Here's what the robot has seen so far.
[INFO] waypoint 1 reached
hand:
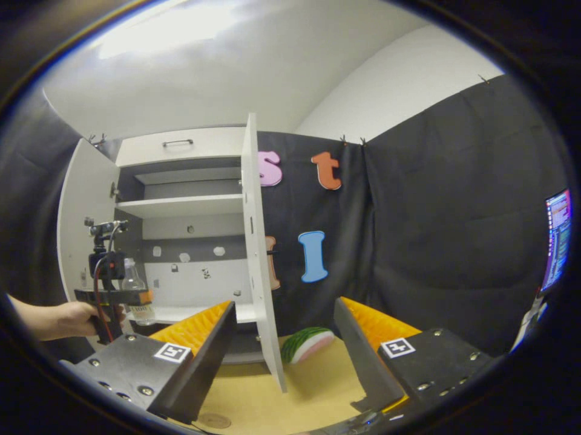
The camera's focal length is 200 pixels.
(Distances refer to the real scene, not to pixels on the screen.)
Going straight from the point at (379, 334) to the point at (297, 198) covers 39.0 inches.
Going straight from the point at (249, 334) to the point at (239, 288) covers 11.5 inches.
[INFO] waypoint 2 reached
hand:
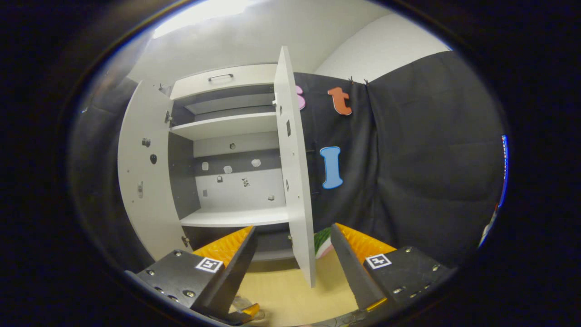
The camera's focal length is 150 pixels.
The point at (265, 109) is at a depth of 30.7 inches.
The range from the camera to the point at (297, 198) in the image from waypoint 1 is 41.6 inches.
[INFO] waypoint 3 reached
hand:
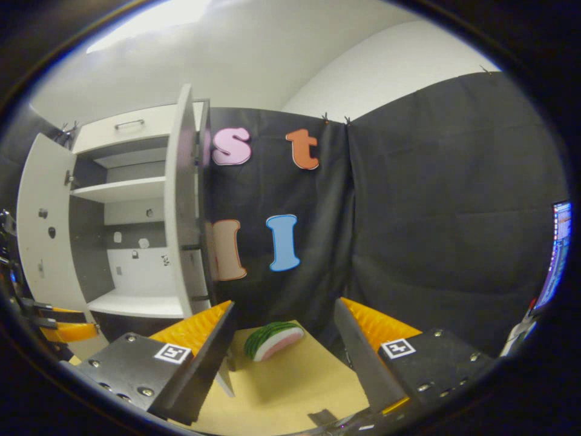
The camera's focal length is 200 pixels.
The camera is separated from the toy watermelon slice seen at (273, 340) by 24.9 inches.
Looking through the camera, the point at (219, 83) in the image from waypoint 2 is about 18.1 inches away.
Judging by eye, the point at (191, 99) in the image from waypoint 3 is 11.9 inches from the camera.
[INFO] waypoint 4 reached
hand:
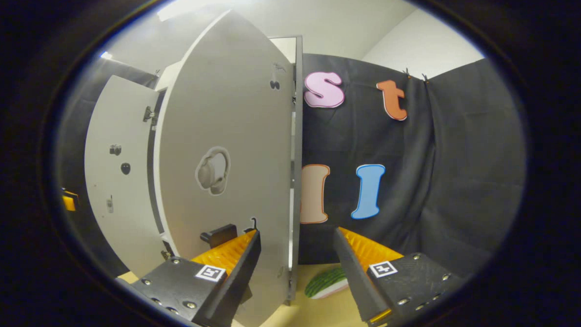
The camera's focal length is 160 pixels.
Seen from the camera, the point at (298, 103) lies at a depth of 12.5 inches.
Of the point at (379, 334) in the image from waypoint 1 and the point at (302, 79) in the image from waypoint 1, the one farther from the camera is the point at (302, 79) in the image from waypoint 1.
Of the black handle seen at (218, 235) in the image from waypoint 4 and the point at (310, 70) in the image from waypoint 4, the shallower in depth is the black handle seen at (218, 235) in the image from waypoint 4.
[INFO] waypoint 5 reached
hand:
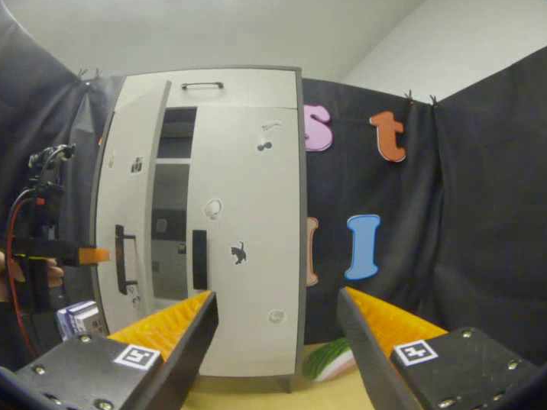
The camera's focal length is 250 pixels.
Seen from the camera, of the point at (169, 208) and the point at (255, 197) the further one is the point at (169, 208).
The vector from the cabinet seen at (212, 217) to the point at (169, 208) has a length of 13.8 inches.
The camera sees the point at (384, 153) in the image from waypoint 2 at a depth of 38.3 inches.
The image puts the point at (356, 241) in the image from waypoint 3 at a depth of 42.8 inches.
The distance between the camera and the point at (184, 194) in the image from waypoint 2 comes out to 21.5 inches.
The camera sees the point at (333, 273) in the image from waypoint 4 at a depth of 19.8 inches.
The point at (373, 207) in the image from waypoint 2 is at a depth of 41.4 inches.
